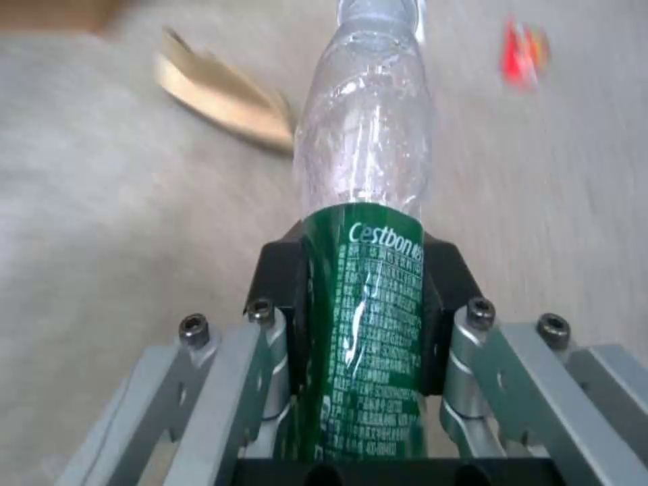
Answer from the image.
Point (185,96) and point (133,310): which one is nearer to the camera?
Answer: point (133,310)
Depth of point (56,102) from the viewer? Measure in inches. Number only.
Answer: 19.5
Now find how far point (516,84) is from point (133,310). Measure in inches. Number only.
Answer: 18.6
